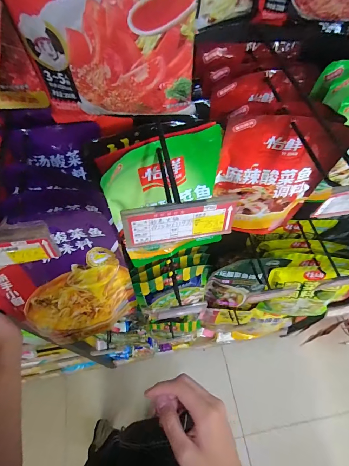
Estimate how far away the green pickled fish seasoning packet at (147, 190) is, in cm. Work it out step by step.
Edges: (101, 188), (221, 145)
Real size ≈ 20.6 cm
Apparent size = √((221 - 101)² + (188 - 145)²) = 127 px
Focal length ≈ 270 px
Depth = focal length · real size / apparent size = 270 · 20.6 / 127 = 43.8 cm
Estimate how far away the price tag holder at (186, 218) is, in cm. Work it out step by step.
Edges: (122, 229), (235, 212)
Real size ≈ 10.2 cm
Apparent size = √((235 - 122)² + (229 - 212)²) = 114 px
Depth = focal length · real size / apparent size = 270 · 10.2 / 114 = 24.2 cm
